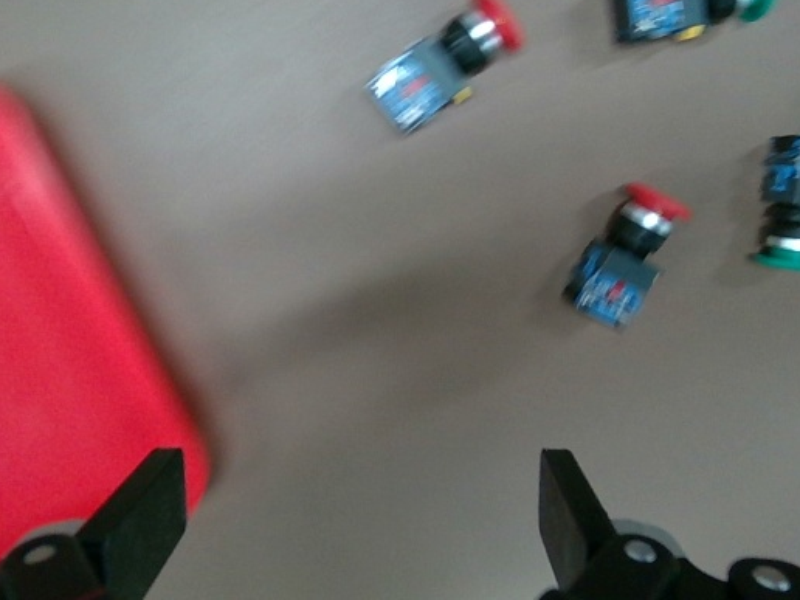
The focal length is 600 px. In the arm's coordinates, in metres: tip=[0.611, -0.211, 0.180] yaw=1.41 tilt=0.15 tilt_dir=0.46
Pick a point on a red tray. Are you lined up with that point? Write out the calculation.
Red tray: at (36, 389)
Going straight down, the gripper lands at: (354, 274)
Gap right in the picture: about -0.183 m
Gap up in the picture: about -0.060 m
Picture right, in the arm's axes = (cos(yaw), sin(yaw)) = (cos(1.41), sin(1.41)) = (0.160, 0.987)
Picture up, in the arm's axes = (-sin(yaw), cos(yaw)) = (-0.987, 0.160)
Move = gap right * picture right + gap up * picture up = -0.183 * (0.160, 0.987) + (-0.060) * (-0.987, 0.160) = (0.030, -0.190) m
New position = tip + move = (0.611, -0.211) + (0.030, -0.190) = (0.641, -0.401) m
Length of the move = sqrt(0.030^2 + (-0.190)^2) = 0.192 m
Lined up (within 0.02 m)? 0.192 >= 0.02, so no
